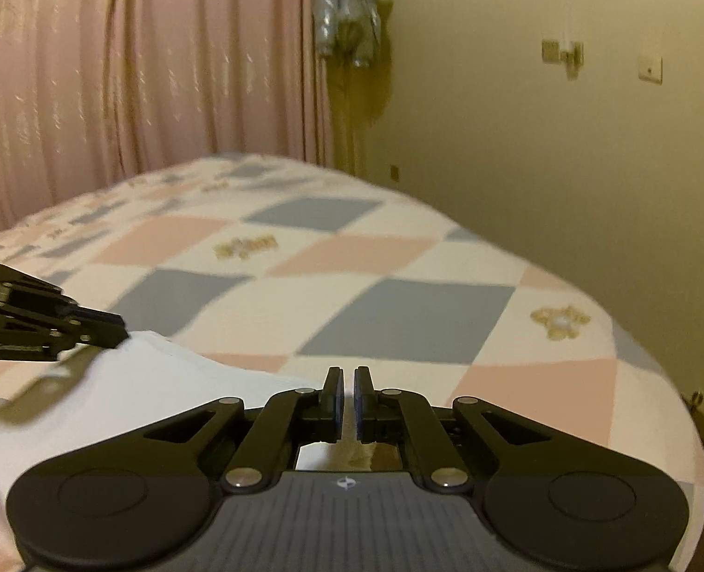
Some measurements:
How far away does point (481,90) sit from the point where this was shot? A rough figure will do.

around 131cm

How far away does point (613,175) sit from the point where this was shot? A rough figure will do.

around 93cm

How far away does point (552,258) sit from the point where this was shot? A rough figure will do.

around 128cm

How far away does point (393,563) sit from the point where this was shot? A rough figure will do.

around 4cm

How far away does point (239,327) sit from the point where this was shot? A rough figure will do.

around 34cm

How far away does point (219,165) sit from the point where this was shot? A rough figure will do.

around 111cm

